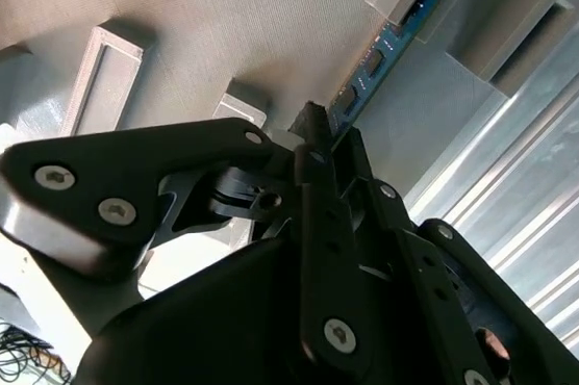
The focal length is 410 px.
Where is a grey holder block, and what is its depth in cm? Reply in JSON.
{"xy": [544, 5], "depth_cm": 12.0}
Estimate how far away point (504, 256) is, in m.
0.207
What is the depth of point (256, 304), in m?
0.074
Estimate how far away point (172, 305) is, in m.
0.066
